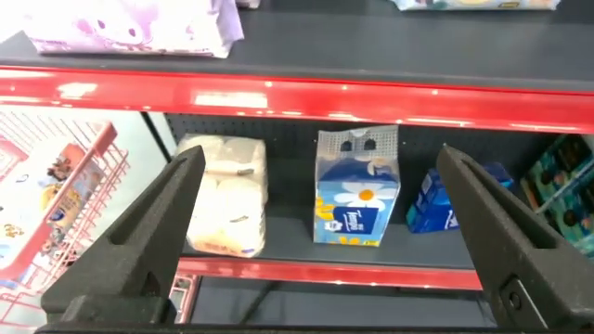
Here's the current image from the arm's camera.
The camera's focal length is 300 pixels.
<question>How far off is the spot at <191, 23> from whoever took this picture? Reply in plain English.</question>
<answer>From the viewpoint of this photo, the spot at <191, 23> is 283 millimeters away.</answer>
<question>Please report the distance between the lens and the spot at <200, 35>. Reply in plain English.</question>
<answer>From the viewpoint of this photo, the spot at <200, 35> is 293 millimeters away.</answer>
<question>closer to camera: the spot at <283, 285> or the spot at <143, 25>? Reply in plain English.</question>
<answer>Of the spot at <143, 25> and the spot at <283, 285>, the one nearer the lens is the spot at <143, 25>.</answer>
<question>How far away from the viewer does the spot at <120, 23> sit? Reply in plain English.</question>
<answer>The distance between the lens and the spot at <120, 23> is 284 millimeters.</answer>
